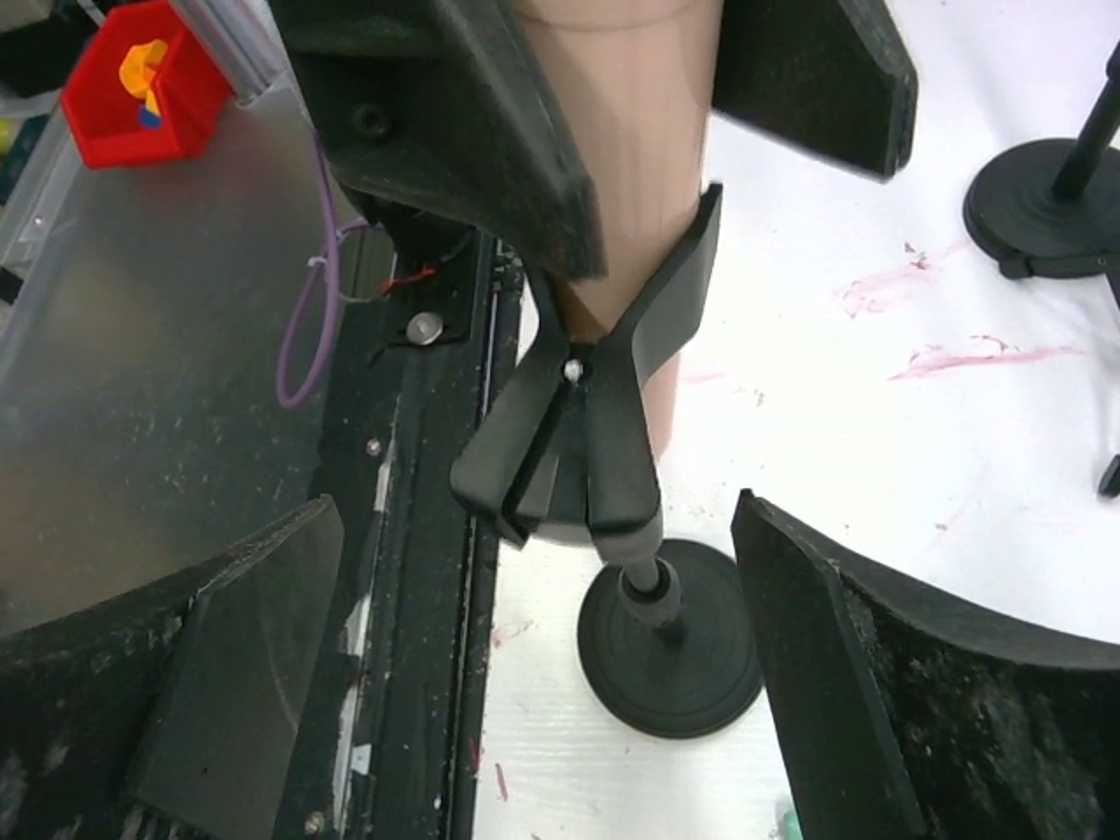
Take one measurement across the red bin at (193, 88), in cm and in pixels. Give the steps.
Physical size ≈ 15.2 cm
Opposite edges: (62, 100), (217, 69)
Size in the image = √((217 - 62)² + (100 - 69)²) = 158 px
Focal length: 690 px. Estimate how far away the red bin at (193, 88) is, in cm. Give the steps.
Depth = focal length · physical size / size in the image = 690 · 15.2 / 158 = 66.4 cm
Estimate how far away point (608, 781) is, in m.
0.372
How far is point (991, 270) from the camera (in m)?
0.449
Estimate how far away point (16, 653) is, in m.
0.070
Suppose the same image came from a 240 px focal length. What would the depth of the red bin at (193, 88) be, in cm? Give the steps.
Depth = focal length · physical size / size in the image = 240 · 15.2 / 158 = 23.1 cm
